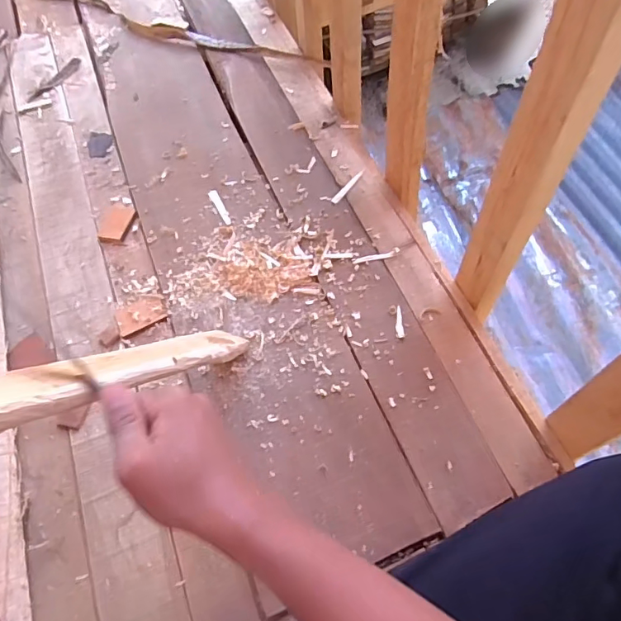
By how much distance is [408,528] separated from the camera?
52.1 cm

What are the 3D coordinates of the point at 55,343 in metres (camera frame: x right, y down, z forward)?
(-0.333, 0.043, 0.654)

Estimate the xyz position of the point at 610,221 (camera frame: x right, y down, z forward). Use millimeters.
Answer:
(765, -226, 1275)

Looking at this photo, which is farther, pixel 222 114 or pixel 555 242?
pixel 555 242

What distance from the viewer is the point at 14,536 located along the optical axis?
1.694ft

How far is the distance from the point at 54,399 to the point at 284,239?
17.47 inches

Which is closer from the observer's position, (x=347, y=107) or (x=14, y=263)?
(x=14, y=263)

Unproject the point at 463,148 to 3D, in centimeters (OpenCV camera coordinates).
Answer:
(39.6, -41.9, 129.2)

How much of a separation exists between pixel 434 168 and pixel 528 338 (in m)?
0.490

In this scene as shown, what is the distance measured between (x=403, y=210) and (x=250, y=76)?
1.281 ft

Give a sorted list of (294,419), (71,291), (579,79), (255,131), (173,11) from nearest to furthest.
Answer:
(579,79) → (294,419) → (71,291) → (255,131) → (173,11)

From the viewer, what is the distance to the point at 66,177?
2.642 feet

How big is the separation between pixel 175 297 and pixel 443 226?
29.80 inches

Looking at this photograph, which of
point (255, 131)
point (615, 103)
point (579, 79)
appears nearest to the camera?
point (579, 79)

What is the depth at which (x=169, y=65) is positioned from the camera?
923 mm

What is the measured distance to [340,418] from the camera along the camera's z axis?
0.581 meters

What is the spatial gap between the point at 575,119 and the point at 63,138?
2.600ft

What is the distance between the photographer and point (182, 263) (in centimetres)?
69.9

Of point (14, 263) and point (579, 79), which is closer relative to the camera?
point (579, 79)

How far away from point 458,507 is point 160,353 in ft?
1.139

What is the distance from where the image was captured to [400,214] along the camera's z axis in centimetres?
73.4

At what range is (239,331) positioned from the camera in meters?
0.640

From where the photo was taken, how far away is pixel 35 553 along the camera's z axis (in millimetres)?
526
